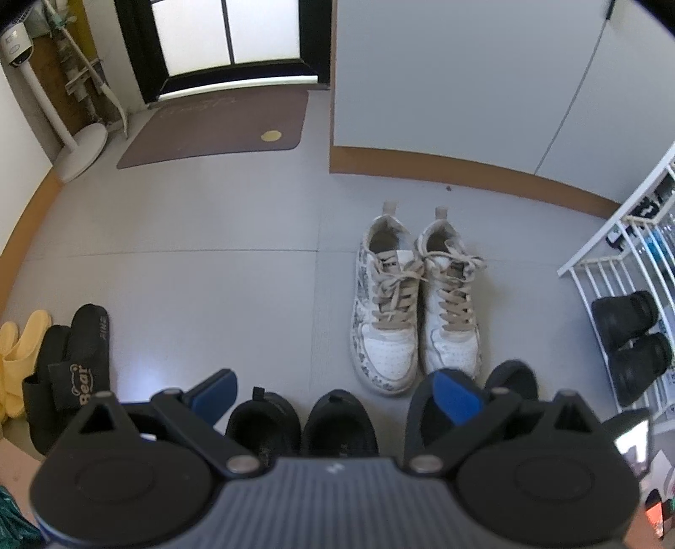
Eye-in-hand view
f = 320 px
(1) depth of point (459, 358)
In cm, please. Roughly is fine. Format: JSON
Solution: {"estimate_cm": 44}
(2) depth of point (122, 276)
In cm, please. Roughly is fine. Format: JSON
Solution: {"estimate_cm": 55}
(3) depth of point (483, 110)
In cm, please. Roughly is fine. Format: JSON
Solution: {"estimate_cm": 48}
(4) depth of point (147, 376)
In cm, please. Roughly is fine. Format: JSON
Solution: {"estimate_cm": 45}
